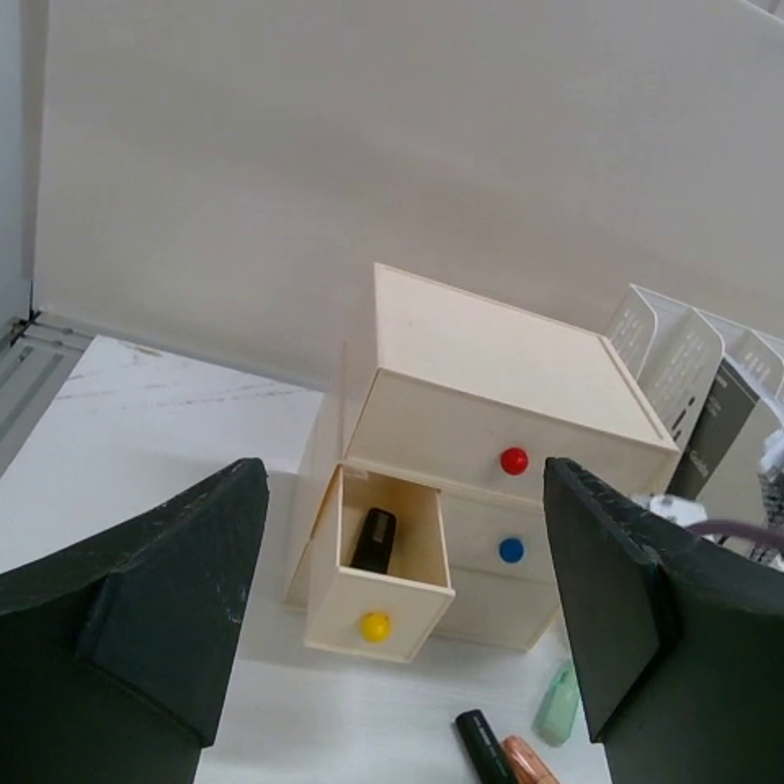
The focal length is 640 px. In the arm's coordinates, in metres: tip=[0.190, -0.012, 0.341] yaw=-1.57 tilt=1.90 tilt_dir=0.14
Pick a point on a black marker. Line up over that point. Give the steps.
Black marker: pixel (489, 758)
Spot straight below the gripper: below the image
Error right in the image ≈ 0.179 m
Error up in the image ≈ 0.142 m
Image right, in the arm's axes = (cos(yaw), sin(yaw)) = (cos(-1.57), sin(-1.57)) = (0.001, -1.000)
Image up, in the arm's axes = (-sin(yaw), cos(yaw)) = (1.000, 0.001)
Move = error right * image right + error up * image up = 0.179 * (0.001, -1.000) + 0.142 * (1.000, 0.001) = (0.142, -0.179) m
Target = tip + move = (0.190, -0.012) + (0.142, -0.179) = (0.332, -0.191) m
Distance to move = sqrt(0.142^2 + (-0.179)^2) = 0.228 m
Lined up before moving (within 0.02 m)? 0.228 >= 0.02, so no
